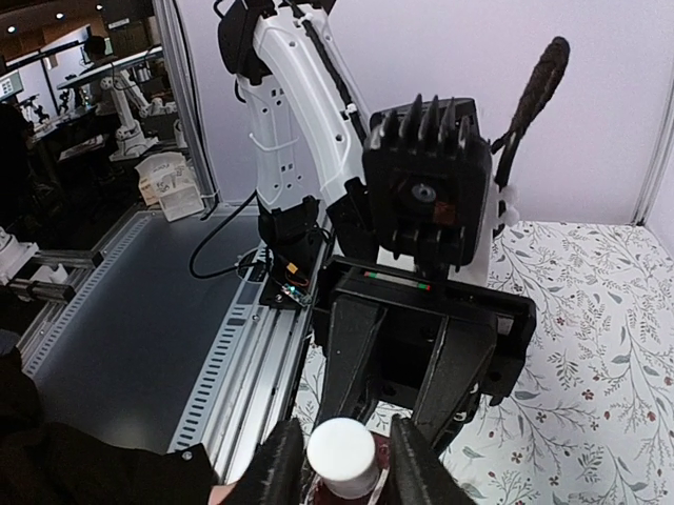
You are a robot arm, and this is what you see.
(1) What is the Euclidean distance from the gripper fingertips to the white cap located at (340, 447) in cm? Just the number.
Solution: 2.1
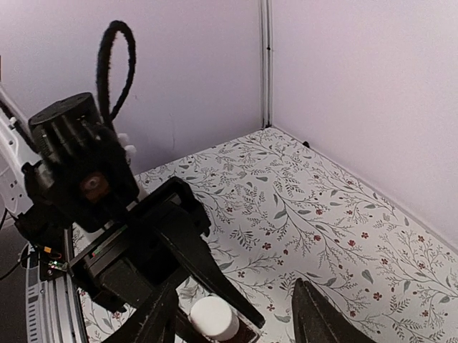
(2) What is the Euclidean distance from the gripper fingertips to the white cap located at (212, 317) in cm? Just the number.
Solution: 1.6
